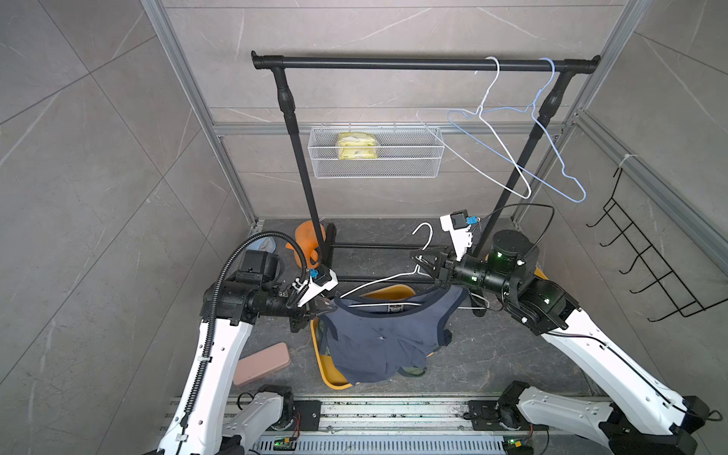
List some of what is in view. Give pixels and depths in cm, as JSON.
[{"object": "plain green tank top", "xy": [414, 370], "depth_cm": 76.5}, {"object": "pink rectangular case", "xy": [249, 367], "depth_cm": 84.4}, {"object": "large yellow plastic tray", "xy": [333, 377], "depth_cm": 81.5}, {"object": "metal base rail", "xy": [346, 427], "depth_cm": 74.6}, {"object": "black clothes rack", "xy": [550, 105], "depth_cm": 57.7}, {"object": "yellow item in basket", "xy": [352, 146], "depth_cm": 88.7}]
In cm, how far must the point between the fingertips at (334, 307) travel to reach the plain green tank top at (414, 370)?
31.4
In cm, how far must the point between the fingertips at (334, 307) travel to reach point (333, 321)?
4.4
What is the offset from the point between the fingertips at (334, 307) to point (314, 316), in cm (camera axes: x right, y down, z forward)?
-3.0, -0.3, -8.8
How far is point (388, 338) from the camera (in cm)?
74.5
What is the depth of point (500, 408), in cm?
67.0
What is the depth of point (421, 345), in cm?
73.9
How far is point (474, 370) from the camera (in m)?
0.831
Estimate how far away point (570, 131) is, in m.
0.928
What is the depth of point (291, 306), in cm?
55.0
